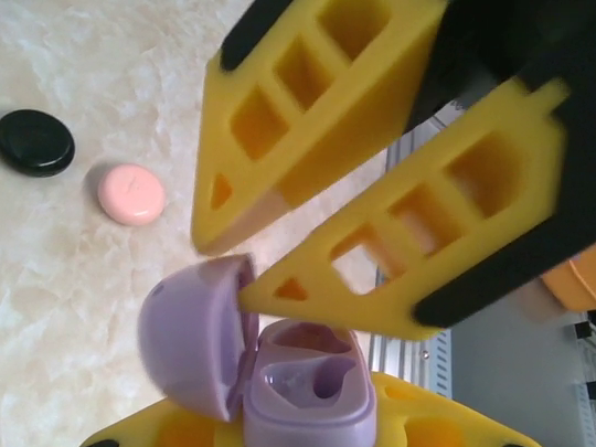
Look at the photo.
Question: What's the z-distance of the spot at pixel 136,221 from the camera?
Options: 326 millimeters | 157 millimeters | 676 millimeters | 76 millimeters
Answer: 326 millimeters

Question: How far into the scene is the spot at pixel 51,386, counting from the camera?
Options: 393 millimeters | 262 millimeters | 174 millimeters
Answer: 262 millimeters

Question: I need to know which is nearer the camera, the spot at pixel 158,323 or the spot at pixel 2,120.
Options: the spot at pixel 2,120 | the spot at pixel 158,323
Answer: the spot at pixel 158,323

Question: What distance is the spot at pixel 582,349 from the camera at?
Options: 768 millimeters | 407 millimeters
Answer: 768 millimeters

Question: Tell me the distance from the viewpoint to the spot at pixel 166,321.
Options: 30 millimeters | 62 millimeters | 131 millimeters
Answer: 62 millimeters

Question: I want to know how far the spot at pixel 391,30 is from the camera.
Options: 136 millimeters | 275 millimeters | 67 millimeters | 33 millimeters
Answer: 67 millimeters

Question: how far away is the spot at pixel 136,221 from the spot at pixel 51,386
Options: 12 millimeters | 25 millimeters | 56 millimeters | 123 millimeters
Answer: 123 millimeters

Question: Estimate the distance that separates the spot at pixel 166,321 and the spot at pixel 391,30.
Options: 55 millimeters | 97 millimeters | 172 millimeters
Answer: 55 millimeters

